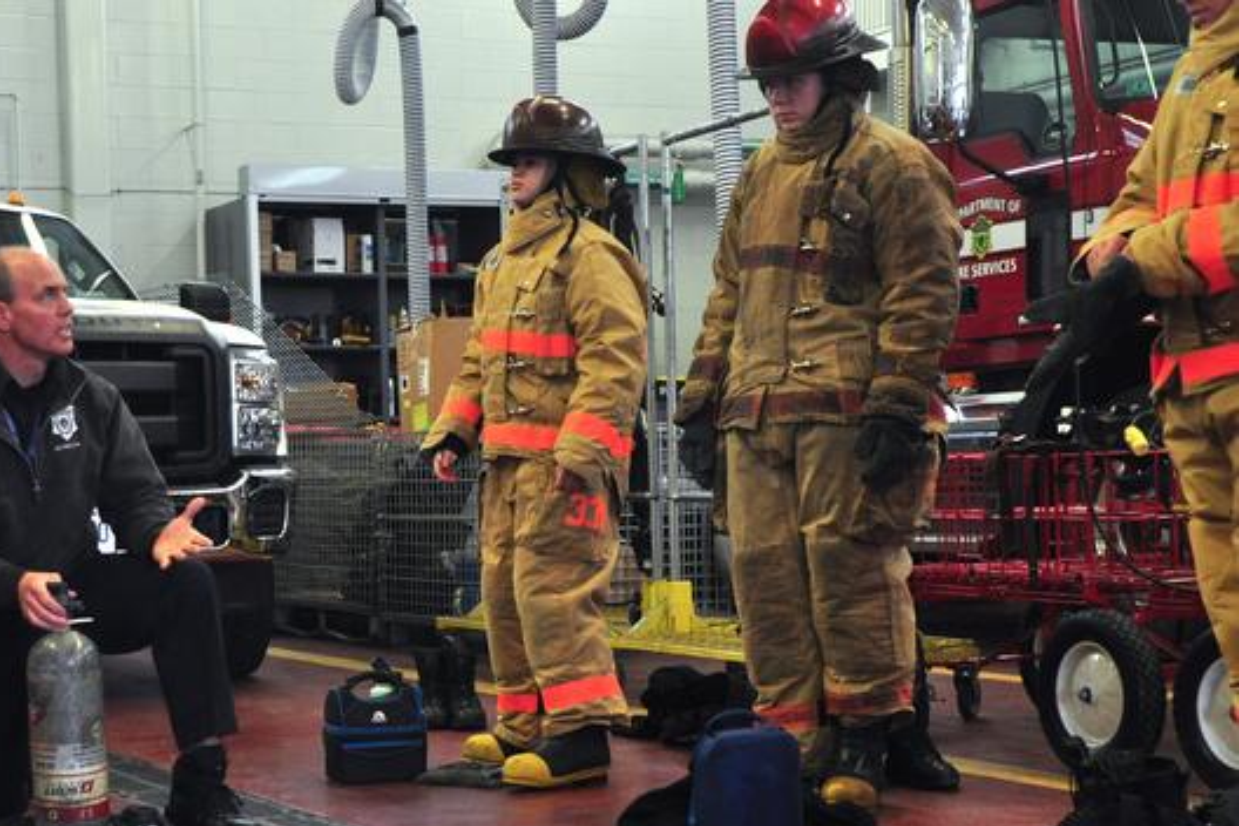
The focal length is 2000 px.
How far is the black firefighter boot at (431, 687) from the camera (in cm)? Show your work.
Endpoints: (428, 646), (438, 730)
Real size ~ 29.0 cm
Size in pixels = sqrt((438 - 428)**2 + (730 - 646)**2) = 85 px
Depth = focal length * real size / size in pixels = 2000 * 29.0 / 85 = 682.4 cm
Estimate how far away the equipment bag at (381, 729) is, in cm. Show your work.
Endpoints: (378, 658), (378, 784)
Real size ~ 36.2 cm
Size in pixels = 784 - 658 = 126 px
Depth = focal length * real size / size in pixels = 2000 * 36.2 / 126 = 574.6 cm
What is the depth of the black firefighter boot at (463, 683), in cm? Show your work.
Endpoints: (460, 637), (468, 731)
Real size ~ 32.3 cm
Size in pixels = sqrt((468 - 460)**2 + (731 - 637)**2) = 94 px
Depth = focal length * real size / size in pixels = 2000 * 32.3 / 94 = 687.2 cm
